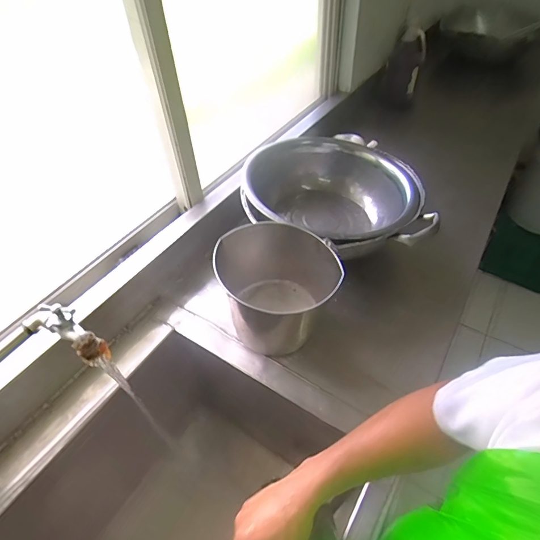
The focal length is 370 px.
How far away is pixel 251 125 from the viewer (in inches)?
60.70

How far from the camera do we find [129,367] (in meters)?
0.738

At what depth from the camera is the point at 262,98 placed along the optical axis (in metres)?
1.416

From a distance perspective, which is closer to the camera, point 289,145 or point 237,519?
point 237,519

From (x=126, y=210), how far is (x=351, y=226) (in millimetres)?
598

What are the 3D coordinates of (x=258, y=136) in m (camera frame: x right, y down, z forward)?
(-0.050, -0.570, 1.572)

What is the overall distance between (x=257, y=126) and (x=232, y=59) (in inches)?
10.39

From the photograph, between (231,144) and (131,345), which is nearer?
(131,345)

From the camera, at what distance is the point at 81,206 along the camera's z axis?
962 millimetres

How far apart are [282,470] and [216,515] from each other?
0.187 metres

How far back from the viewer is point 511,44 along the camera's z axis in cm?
130.3

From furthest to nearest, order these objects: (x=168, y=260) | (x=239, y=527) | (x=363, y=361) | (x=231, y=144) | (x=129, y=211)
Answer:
(x=231, y=144)
(x=129, y=211)
(x=168, y=260)
(x=363, y=361)
(x=239, y=527)

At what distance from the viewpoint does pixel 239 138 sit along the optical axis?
5.276 feet

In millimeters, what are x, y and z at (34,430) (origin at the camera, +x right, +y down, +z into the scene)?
(-424, 289, 664)

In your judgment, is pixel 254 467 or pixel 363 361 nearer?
pixel 363 361

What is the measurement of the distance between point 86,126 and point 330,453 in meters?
0.882

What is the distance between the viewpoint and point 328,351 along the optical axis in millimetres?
733

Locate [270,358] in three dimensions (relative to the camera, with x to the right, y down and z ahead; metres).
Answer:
(0.002, 0.176, 0.737)

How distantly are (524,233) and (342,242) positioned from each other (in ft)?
4.941

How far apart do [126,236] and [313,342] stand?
1.920ft

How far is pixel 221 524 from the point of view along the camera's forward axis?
87.0 cm

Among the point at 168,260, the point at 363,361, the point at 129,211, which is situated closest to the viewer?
the point at 363,361

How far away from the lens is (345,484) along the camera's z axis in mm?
432
